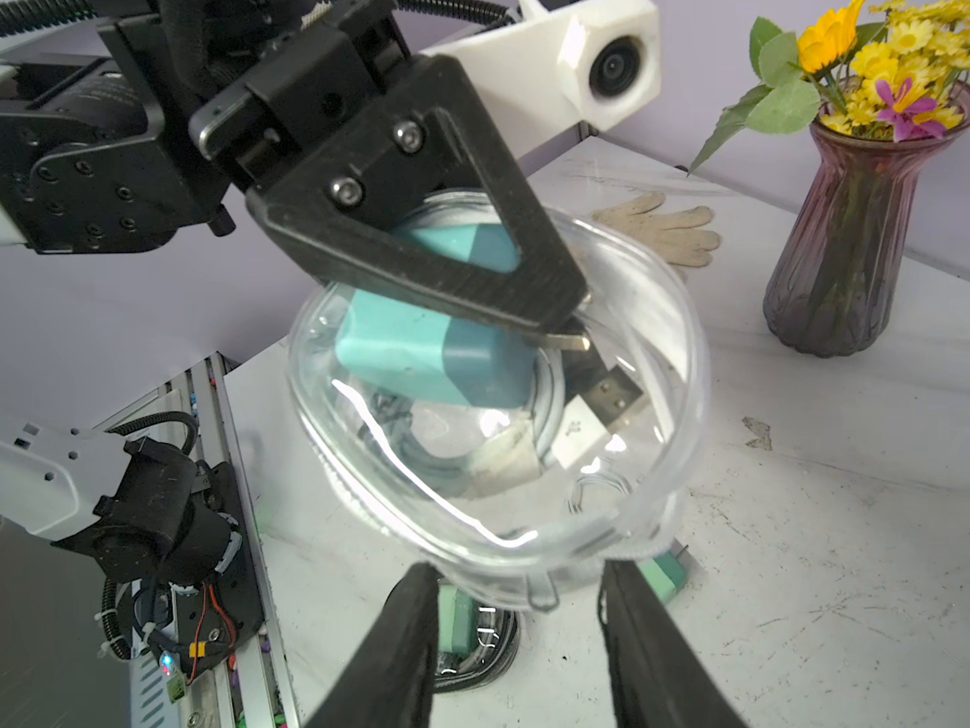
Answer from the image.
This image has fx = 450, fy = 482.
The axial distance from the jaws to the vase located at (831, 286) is 30.8 cm.
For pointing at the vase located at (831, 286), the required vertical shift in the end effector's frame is down.
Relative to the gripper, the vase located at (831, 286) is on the right.
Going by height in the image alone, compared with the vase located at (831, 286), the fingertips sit lower.
